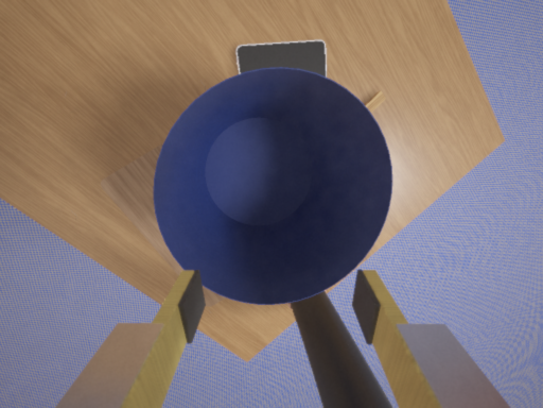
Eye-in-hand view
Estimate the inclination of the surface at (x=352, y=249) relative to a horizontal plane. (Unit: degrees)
89 deg
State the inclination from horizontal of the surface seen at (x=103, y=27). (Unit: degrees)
0 deg
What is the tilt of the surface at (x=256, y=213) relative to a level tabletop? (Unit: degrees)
0 deg
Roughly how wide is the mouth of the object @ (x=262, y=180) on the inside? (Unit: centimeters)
24.6cm
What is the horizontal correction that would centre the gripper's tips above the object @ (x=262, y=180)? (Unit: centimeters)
3.1cm
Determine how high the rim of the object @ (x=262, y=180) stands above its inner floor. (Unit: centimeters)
18.6cm
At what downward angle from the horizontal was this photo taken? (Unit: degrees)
71 deg
